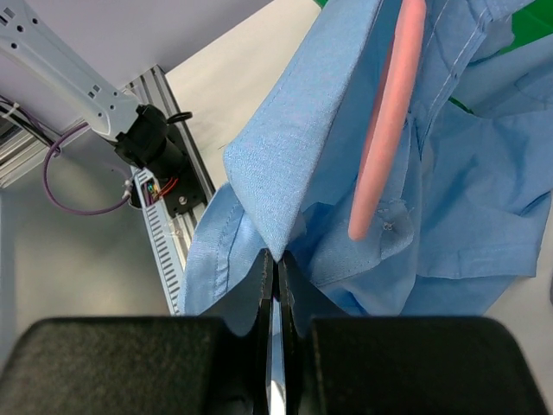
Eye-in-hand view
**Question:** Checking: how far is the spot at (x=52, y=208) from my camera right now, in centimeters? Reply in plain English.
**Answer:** I'd say 69 cm.

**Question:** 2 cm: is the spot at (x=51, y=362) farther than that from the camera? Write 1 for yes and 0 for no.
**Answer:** 1

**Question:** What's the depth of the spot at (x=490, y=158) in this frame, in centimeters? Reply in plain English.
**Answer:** It's about 41 cm away.

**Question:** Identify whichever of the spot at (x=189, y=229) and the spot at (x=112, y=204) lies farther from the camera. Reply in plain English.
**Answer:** The spot at (x=112, y=204), by depth.

